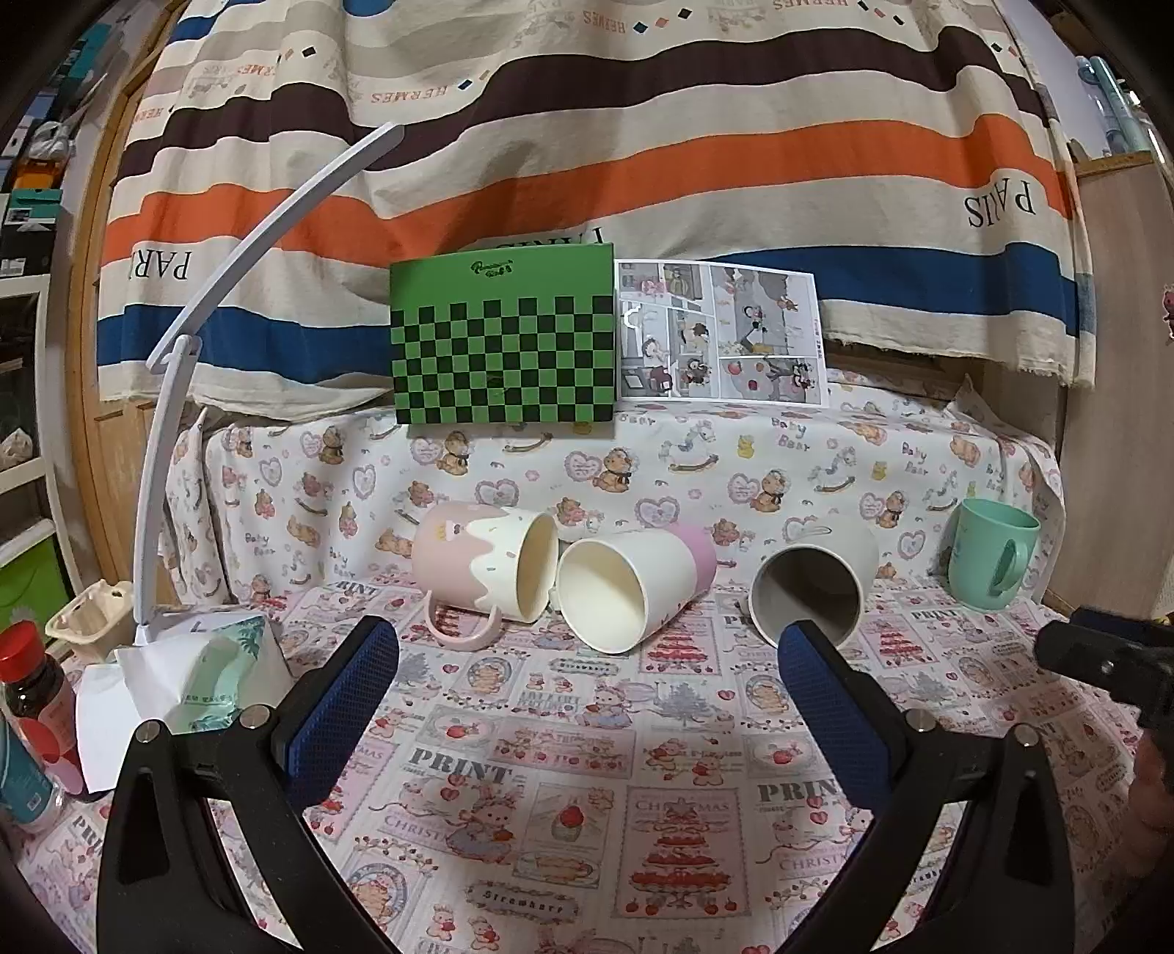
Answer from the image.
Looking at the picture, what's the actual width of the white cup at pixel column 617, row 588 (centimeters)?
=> Approximately 6.8 cm
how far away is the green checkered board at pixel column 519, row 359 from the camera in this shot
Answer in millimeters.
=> Approximately 316 mm
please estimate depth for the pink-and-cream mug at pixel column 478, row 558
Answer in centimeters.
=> Approximately 29.5 cm
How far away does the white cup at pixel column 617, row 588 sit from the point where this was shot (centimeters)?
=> Approximately 32.1 cm
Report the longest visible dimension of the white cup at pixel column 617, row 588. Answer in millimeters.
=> Approximately 117 mm
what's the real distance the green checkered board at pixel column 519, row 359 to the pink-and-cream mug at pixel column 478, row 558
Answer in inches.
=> Approximately 5.7 in
